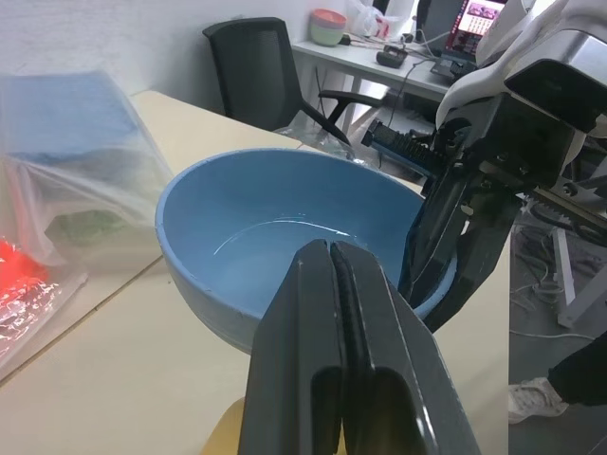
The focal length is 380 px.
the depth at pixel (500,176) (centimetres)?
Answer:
around 15.3cm
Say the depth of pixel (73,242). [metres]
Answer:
around 0.391m
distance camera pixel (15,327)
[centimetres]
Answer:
around 31.6cm
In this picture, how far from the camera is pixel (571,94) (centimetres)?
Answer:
around 13.4cm
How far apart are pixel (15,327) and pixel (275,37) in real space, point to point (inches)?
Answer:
around 36.7in
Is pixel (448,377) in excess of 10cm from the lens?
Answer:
no
